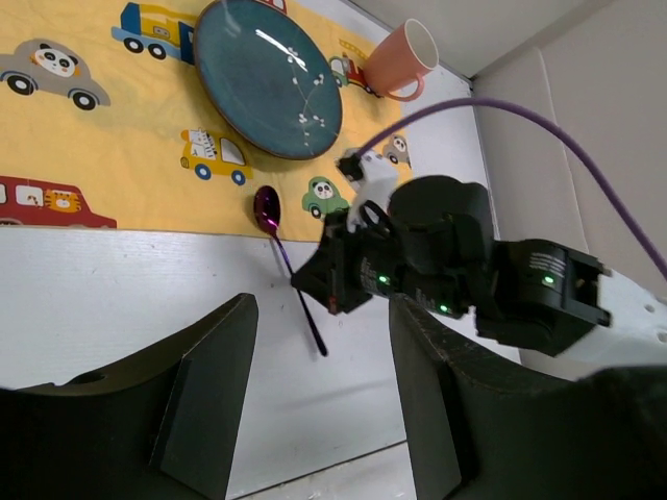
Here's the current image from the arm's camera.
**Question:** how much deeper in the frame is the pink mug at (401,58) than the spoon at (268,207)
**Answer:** 14 centimetres

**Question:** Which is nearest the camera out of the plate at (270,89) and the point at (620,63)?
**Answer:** the plate at (270,89)

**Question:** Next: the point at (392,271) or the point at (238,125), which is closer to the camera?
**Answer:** the point at (392,271)

